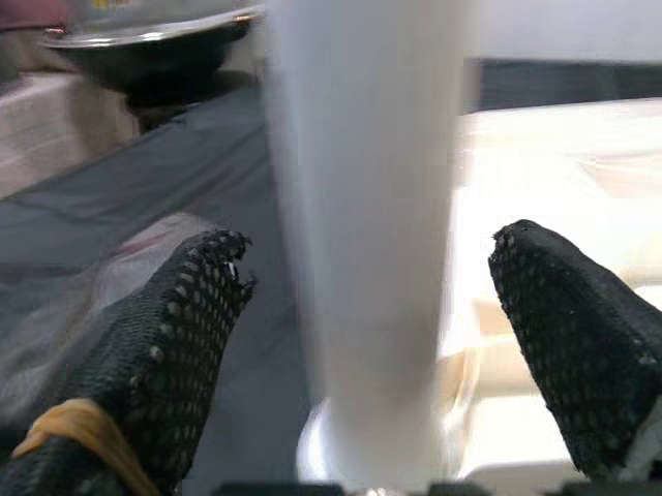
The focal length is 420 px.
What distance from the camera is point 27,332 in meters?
0.285

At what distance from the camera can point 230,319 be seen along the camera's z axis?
3.41 inches

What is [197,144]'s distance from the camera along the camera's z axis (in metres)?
0.562

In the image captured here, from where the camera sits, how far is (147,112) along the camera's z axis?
821mm

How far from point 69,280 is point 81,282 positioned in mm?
13

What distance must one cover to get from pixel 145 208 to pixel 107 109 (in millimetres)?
687

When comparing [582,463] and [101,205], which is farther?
[101,205]

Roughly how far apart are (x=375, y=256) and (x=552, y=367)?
39mm

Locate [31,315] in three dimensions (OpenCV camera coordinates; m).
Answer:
(-0.217, 0.053, 0.300)

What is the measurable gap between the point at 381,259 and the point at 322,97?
0.029 meters

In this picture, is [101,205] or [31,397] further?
[101,205]

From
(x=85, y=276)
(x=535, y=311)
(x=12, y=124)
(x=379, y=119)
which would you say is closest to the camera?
(x=379, y=119)

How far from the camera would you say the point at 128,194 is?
0.450 m

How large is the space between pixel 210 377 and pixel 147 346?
0.063 ft

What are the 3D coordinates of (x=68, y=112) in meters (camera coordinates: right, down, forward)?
(-0.561, -0.279, 0.885)

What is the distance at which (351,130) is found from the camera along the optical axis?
58 millimetres

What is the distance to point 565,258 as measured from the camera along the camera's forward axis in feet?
0.255

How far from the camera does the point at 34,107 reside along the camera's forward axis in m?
0.826

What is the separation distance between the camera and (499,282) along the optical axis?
94mm

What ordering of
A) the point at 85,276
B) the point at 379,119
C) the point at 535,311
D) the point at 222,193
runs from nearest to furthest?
the point at 379,119 < the point at 535,311 < the point at 85,276 < the point at 222,193

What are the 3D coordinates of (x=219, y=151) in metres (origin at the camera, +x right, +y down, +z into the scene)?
(-0.143, -0.117, 0.534)

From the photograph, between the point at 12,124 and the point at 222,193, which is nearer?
the point at 222,193

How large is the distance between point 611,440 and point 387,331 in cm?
3.9
